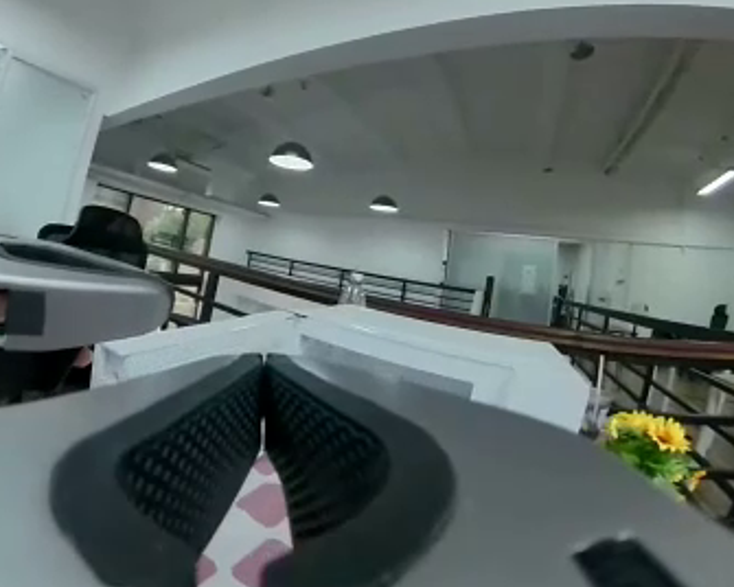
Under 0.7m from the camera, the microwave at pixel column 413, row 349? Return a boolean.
true

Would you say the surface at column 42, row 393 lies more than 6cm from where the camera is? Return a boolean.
true

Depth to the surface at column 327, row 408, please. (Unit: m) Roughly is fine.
about 0.09m

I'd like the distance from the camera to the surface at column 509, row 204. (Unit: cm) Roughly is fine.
about 535cm

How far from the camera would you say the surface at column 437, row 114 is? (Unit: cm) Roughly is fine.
about 381cm

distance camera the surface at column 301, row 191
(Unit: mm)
about 6104mm

